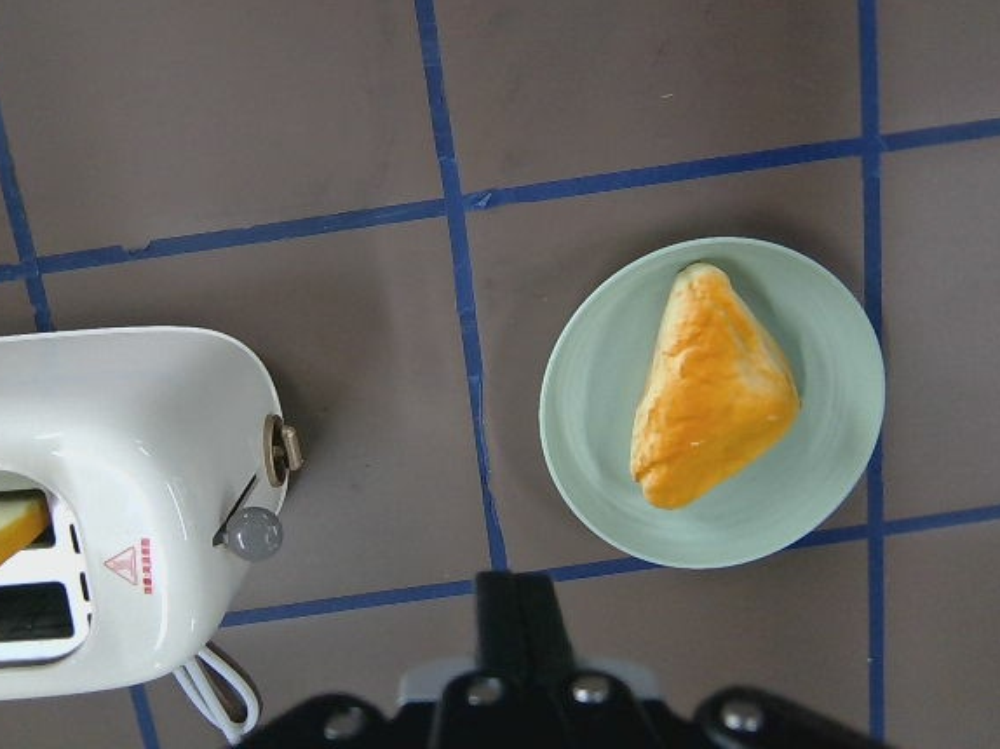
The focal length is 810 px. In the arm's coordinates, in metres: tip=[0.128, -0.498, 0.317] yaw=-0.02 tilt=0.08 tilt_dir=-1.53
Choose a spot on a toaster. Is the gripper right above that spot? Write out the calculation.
Toaster: at (154, 443)
Where the gripper would land: (472, 338)
Error right in the picture: about -0.136 m
Error up in the picture: about -0.015 m
Picture right, in the arm's axes = (cos(yaw), sin(yaw)) = (cos(-0.02), sin(-0.02)) = (1.000, -0.020)
Picture up, in the arm's axes = (-sin(yaw), cos(yaw)) = (0.020, 1.000)
Move = error right * picture right + error up * picture up = -0.136 * (1.000, -0.020) + (-0.015) * (0.020, 1.000) = (-0.136, -0.012) m
Goal = tip + move = (0.128, -0.498) + (-0.136, -0.012) = (-0.008, -0.510) m
Length of the move = sqrt((-0.136)^2 + (-0.012)^2) = 0.137 m
Lined up (within 0.02 m)? 0.137 >= 0.02, so no
